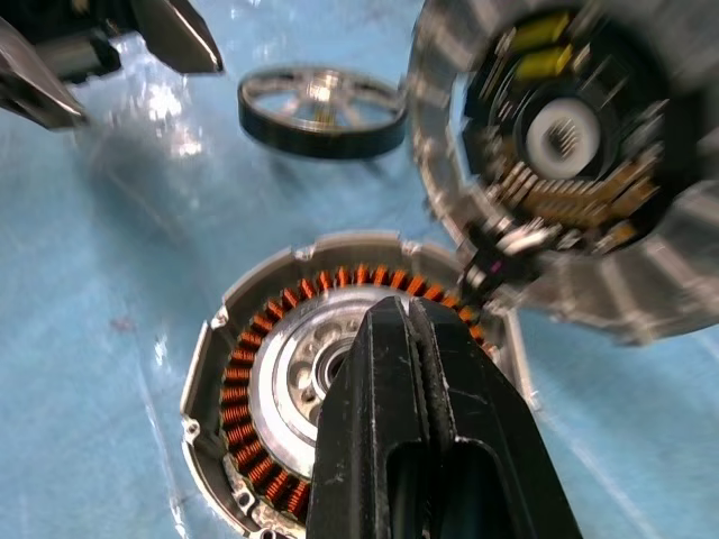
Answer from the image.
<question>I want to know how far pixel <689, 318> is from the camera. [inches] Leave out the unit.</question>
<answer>3.3</answer>
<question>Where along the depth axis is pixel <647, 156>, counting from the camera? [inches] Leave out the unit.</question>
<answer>3.3</answer>
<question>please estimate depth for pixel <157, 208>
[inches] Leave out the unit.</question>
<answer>8.8</answer>
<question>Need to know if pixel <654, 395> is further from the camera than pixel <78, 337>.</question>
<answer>Nope</answer>
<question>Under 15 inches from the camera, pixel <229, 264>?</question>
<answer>Yep</answer>
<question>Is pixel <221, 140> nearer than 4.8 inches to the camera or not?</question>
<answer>Nope</answer>
